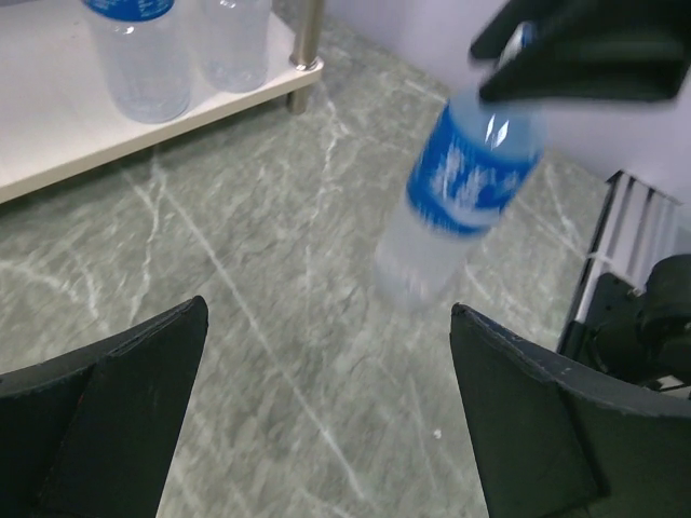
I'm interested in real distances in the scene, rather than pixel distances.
straight-line distance point (103, 392) to point (65, 488): 18 mm
Distance (point (478, 448), point (590, 231)): 491 mm
spatial distance point (641, 195) to point (532, 66): 511 mm
point (478, 448) or point (532, 66) in front: point (478, 448)
